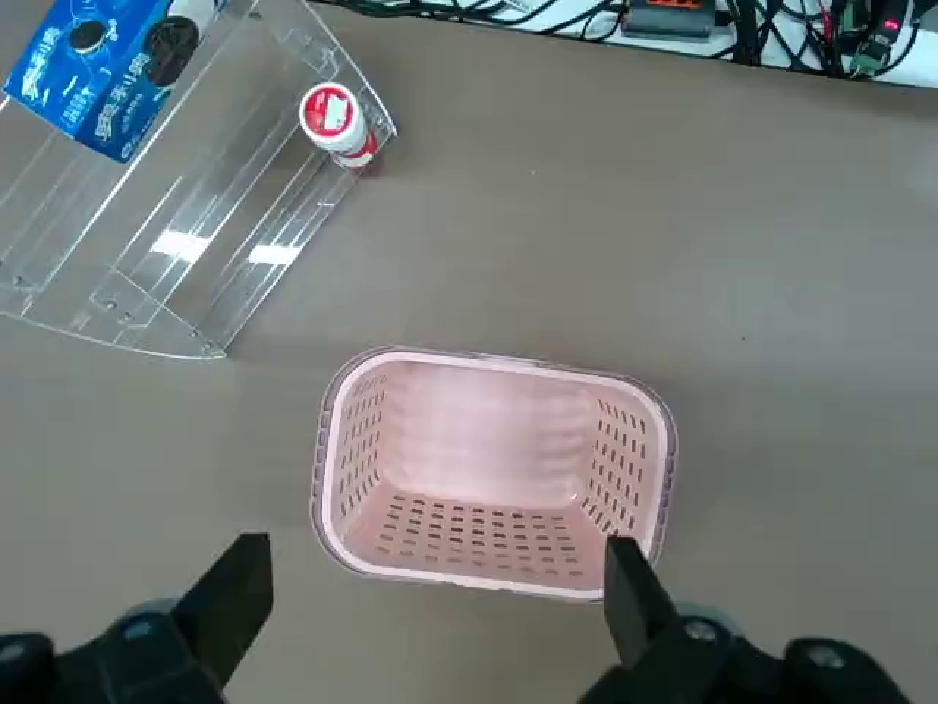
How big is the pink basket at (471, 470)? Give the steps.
Actual span ≈ 29.4 cm
Edges: (317, 453), (666, 493)
Span in pixels = √((666 − 317)² + (493 − 453)²) = 351 px
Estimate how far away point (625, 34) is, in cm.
61.7
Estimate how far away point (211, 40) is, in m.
0.429
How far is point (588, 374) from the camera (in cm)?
47.7
